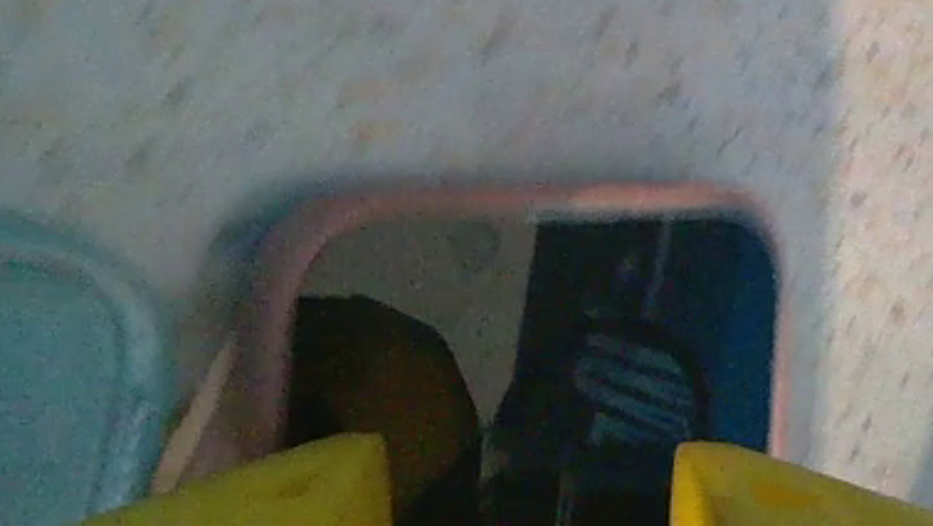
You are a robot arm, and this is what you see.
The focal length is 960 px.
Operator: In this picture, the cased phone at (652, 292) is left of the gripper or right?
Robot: Right, judging by the image.
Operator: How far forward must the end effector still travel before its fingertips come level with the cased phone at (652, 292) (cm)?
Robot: Roughly 2.8 centimetres ahead of the tips.
